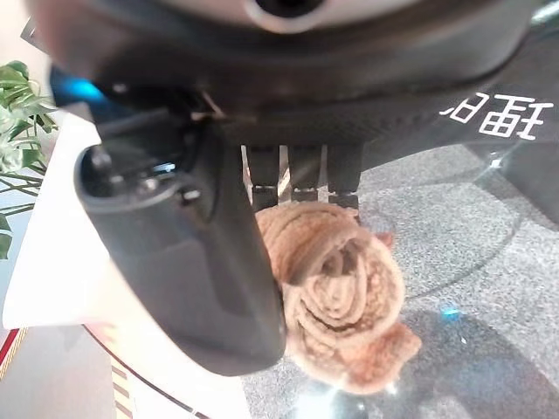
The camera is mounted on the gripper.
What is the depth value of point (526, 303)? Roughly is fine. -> 37 centimeters.
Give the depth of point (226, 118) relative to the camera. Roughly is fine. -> 6 centimeters.
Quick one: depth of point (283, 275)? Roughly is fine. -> 9 centimeters.
